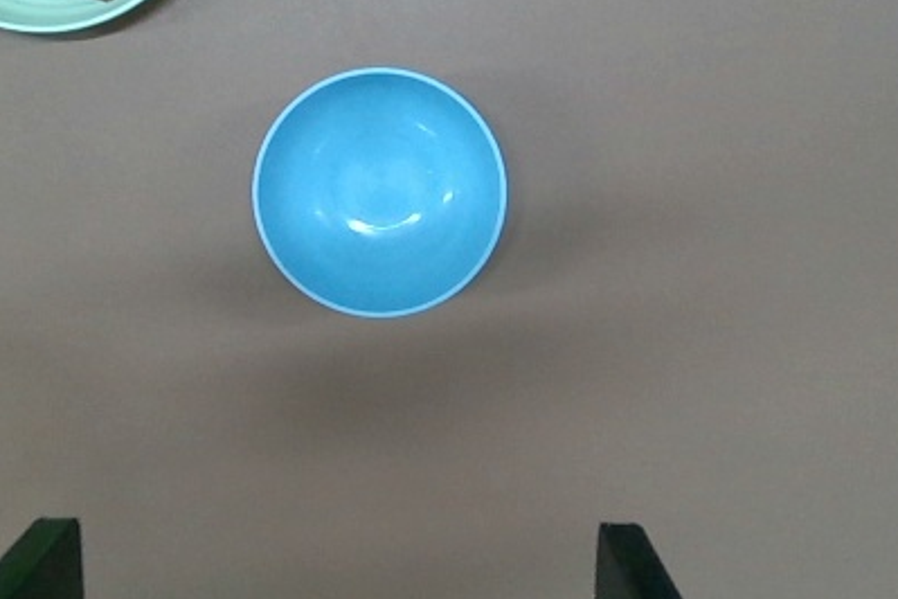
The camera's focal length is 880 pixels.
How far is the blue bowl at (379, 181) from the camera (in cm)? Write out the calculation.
Real size ≈ 13.4 cm
Edge pixels: (253, 192), (505, 192)
Apparent size = 505 − 253 = 252 px
Depth = focal length × real size / apparent size = 880 × 13.4 / 252 = 46.8 cm
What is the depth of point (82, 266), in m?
0.523
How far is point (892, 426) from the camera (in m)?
0.543
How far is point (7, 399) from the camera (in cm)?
53.5
